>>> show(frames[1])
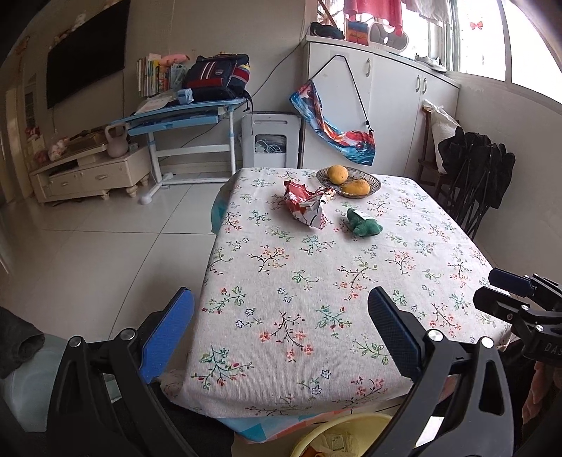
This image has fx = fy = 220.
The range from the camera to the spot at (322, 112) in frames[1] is one hundred fifteen centimetres.
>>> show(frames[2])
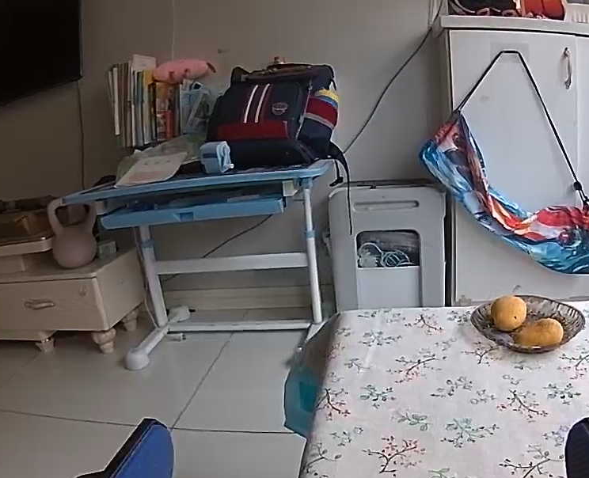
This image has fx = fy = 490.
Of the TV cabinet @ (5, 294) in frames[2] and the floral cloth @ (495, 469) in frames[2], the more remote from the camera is the TV cabinet.
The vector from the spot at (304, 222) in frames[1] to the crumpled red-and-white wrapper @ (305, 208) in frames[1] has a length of two centimetres.
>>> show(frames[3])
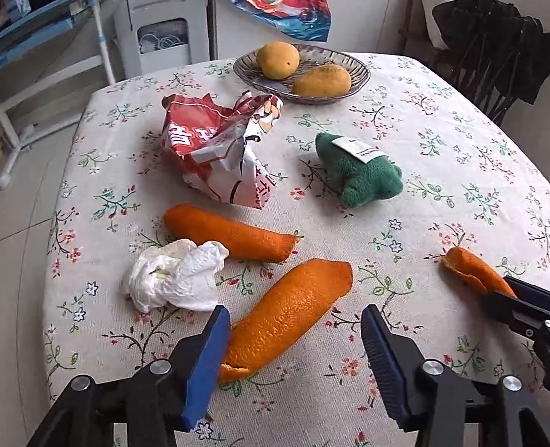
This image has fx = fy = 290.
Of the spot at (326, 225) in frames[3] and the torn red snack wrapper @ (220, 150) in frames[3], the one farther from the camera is the spot at (326, 225) in frames[3].
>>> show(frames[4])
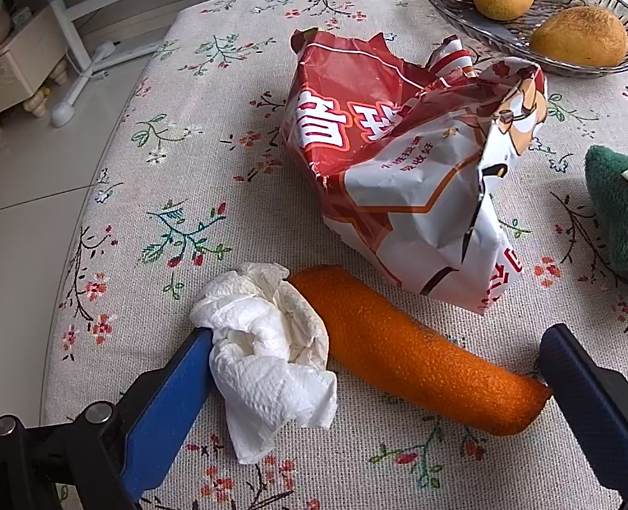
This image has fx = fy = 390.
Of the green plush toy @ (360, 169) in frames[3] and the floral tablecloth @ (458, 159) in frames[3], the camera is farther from the floral tablecloth.
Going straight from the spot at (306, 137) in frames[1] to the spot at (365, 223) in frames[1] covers one hundred eight centimetres.
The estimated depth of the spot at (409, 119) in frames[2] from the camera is one hundred sixty-one centimetres.
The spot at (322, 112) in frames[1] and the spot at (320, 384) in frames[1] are one hundred thirty-one centimetres apart.
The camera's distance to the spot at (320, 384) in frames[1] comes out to sixteen centimetres.
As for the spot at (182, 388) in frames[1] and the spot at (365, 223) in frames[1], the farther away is the spot at (365, 223) in frames[1].
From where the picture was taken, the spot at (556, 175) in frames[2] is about one hundred thirty-four centimetres away.
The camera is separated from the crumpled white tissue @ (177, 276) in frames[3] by thirteen centimetres.
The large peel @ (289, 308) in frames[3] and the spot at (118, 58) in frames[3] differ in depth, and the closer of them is the large peel @ (289, 308) in frames[3].
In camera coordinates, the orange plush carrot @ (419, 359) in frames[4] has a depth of nine centimetres.
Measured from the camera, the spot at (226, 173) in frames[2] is one hundred twenty-six centimetres away.
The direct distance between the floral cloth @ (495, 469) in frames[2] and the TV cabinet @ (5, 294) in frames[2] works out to one hundred eighty centimetres.
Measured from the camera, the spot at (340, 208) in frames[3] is nineteen centimetres away.
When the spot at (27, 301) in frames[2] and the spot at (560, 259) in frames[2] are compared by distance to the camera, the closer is the spot at (560, 259) in frames[2].
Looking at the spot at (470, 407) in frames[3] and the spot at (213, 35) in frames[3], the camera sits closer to the spot at (470, 407) in frames[3].
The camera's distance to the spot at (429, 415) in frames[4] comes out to ten centimetres.
